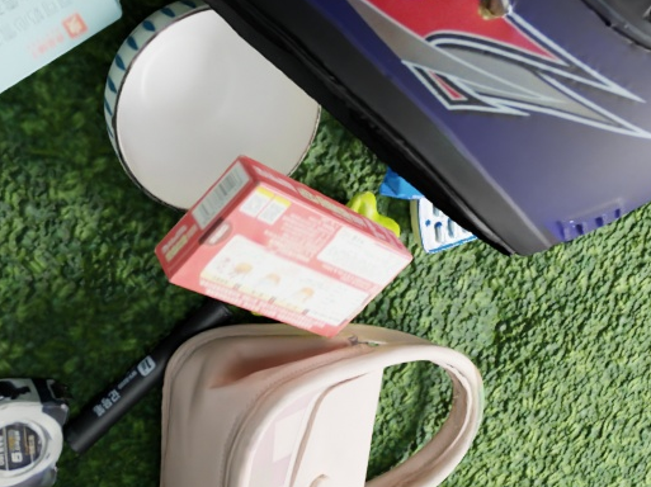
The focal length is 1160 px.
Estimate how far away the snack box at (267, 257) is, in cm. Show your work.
Edges: (188, 210), (371, 301)
True size: about 11.6 cm
Apparent size = sqrt((371 - 188)^2 + (301 - 210)^2) = 204 px
Depth = focal length * true size / apparent size = 1160 * 11.6 / 204 = 66.0 cm
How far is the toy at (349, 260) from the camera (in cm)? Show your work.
Edges: (258, 220), (395, 220)
True size: about 8.6 cm
Apparent size = 395 - 258 = 137 px
Depth = focal length * true size / apparent size = 1160 * 8.6 / 137 = 72.8 cm
